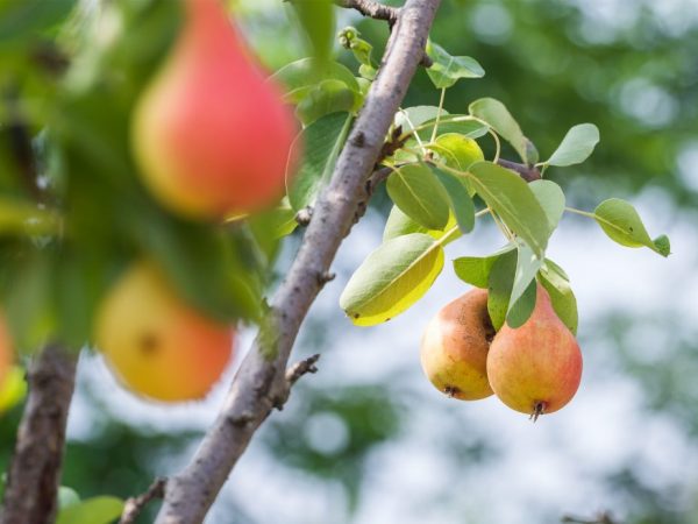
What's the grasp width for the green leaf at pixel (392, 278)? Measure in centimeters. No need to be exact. 4 centimeters
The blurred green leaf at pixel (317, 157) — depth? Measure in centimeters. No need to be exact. 105 centimeters
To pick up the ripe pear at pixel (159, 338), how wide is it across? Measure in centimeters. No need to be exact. 5 centimeters
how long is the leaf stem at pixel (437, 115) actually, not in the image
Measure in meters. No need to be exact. 0.03 meters
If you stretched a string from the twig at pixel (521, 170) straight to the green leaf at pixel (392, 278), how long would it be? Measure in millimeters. 108 millimeters
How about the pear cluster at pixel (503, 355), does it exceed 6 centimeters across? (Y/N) Y
